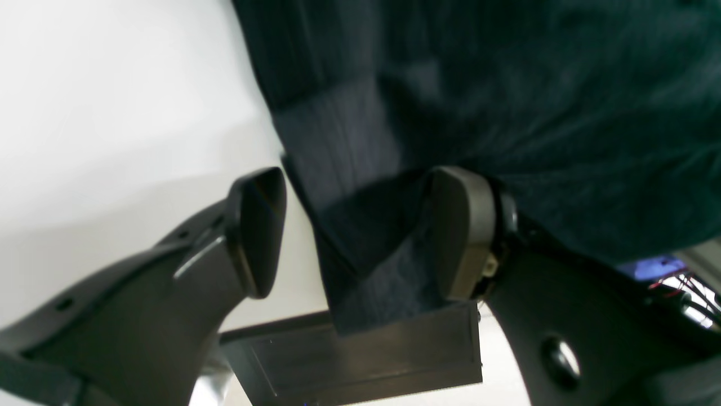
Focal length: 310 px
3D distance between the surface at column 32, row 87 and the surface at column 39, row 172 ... 0.034 metres
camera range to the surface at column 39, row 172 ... 0.118 metres
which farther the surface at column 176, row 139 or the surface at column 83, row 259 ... The surface at column 83, row 259
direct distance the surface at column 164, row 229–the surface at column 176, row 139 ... 0.042 metres
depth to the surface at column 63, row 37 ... 0.098 metres
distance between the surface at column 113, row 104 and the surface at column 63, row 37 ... 0.024 metres
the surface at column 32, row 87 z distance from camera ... 0.105 metres
